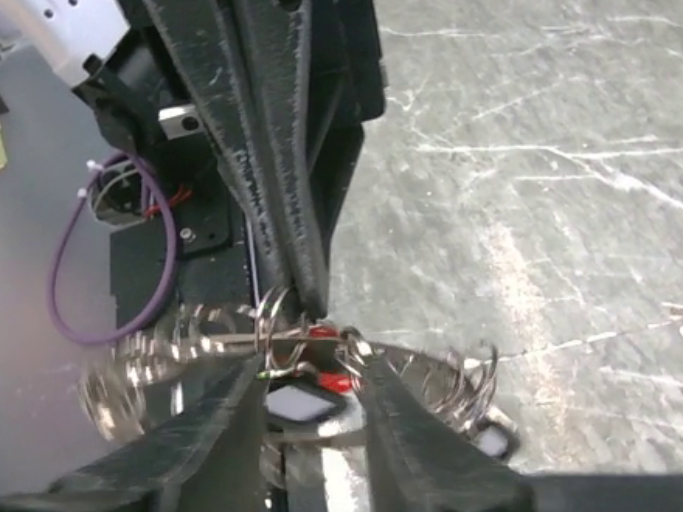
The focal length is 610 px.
**Could you estimate how far pixel column 129, row 86 is from the camera?
1: 0.44 meters
2: 0.25 meters**
1: 0.44 meters

**camera distance: pixel column 544, row 117 less than pixel column 101, row 44?
1: Yes
2: No**
2: No

**What's the camera's distance to pixel column 59, row 348?
1: 0.51 meters
2: 0.13 meters
3: 0.25 meters**
1: 0.51 meters

**Give me the range from the camera to pixel column 610, row 264.
1: 0.43 meters
2: 0.25 meters**
1: 0.43 meters

